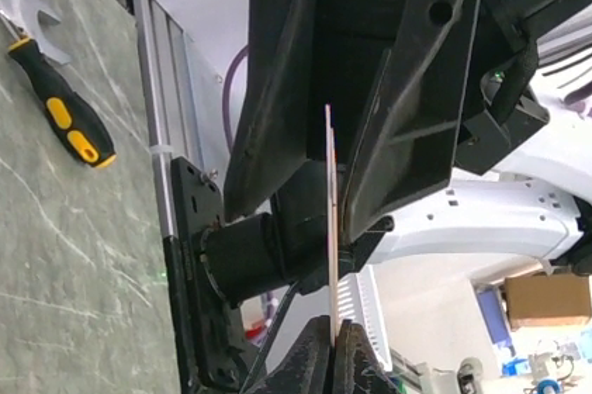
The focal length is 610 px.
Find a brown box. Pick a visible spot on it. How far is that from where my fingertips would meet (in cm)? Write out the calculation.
Where the fingertips would meet: pixel (339, 332), depth: about 14.9 cm
Brown box: pixel (550, 303), depth: about 254.7 cm
Forward = object depth - fingertip depth = 254.7 - 14.9 = 239.8 cm
Right of the fingertips: about 78.9 cm
Down from the fingertips: about 15.8 cm
Total distance = sqrt(forward^2 + right^2 + down^2) = sqrt(239.8^2 + 78.9^2 + 15.8^2) = 252.9 cm
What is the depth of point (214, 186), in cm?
56.0
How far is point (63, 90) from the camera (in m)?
0.366
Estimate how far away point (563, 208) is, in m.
0.524
